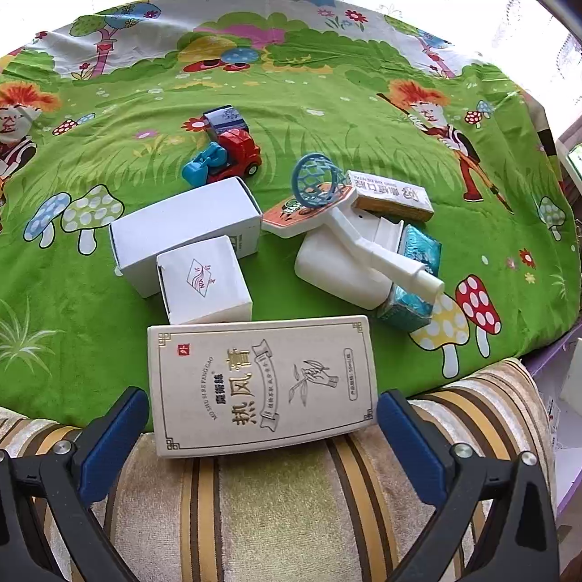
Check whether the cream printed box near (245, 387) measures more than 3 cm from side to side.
yep
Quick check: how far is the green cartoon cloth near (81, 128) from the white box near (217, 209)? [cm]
roughly 26.8 cm
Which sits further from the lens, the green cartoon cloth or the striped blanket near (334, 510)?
the green cartoon cloth
